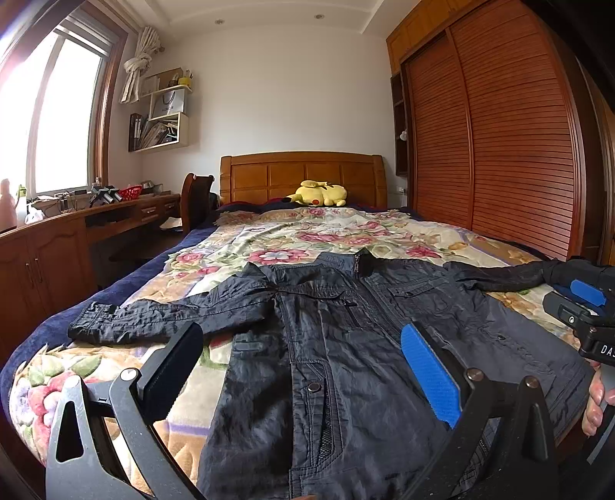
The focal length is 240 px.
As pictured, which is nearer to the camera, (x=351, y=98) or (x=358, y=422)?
(x=358, y=422)

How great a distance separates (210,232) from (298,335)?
3.315 ft

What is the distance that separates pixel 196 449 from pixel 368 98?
2.462 m

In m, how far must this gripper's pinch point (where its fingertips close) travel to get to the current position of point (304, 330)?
0.256

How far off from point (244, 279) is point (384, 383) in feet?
1.128

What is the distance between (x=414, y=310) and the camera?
42.4 centimetres

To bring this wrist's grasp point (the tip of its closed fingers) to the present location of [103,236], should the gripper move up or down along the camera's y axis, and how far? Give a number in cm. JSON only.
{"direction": "up", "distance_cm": 15.7}

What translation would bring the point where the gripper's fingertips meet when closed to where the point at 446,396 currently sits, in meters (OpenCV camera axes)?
(0.050, 0.013, -0.070)

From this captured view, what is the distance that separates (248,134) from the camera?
1850mm

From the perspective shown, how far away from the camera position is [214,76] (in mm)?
1616

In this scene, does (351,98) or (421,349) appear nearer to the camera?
(421,349)

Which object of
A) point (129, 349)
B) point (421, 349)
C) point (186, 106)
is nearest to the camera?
point (421, 349)

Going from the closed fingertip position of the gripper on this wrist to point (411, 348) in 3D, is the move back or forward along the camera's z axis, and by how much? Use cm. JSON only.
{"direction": "back", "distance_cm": 3.3}

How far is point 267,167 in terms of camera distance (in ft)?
6.192

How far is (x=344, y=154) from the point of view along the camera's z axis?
1.946m

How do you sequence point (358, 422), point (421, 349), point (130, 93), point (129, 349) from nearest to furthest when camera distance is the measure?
1. point (421, 349)
2. point (358, 422)
3. point (129, 349)
4. point (130, 93)

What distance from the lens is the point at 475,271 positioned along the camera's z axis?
1.650 feet

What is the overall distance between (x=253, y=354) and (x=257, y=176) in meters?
1.804

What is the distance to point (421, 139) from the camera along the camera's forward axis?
148.3cm

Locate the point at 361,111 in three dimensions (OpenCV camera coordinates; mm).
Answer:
(549, -1359, 1845)

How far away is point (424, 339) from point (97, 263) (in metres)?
1.439

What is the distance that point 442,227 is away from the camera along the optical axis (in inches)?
40.84

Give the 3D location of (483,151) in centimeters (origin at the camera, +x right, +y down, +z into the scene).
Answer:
(97.3, -57.4, 89.7)

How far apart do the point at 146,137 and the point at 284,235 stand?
5.572 ft

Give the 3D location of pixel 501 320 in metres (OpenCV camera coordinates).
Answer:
(0.368, 0.113, 0.312)

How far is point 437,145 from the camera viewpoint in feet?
4.254

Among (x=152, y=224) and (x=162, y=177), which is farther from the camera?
(x=162, y=177)
